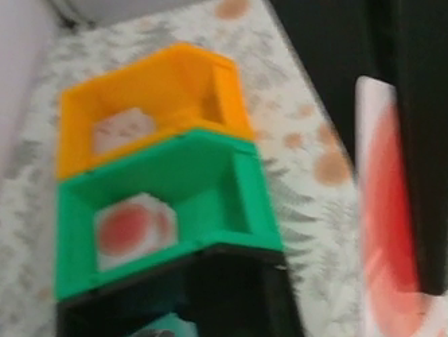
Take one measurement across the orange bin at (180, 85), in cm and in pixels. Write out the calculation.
True span ≈ 18.4 cm
Opposite edges: (60, 124), (240, 86)
Span in pixels = √((240 − 60)² + (124 − 86)²) = 184 px
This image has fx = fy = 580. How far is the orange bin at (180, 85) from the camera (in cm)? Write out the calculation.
Distance = focal length × true span ÷ span in pixels = 580 × 18.4 ÷ 184 = 58.0 cm
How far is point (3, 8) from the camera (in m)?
0.72
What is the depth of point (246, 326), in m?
0.48
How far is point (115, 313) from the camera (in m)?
0.47
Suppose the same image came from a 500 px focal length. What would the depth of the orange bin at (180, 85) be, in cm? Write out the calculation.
Distance = focal length × true span ÷ span in pixels = 500 × 18.4 ÷ 184 = 50.0 cm
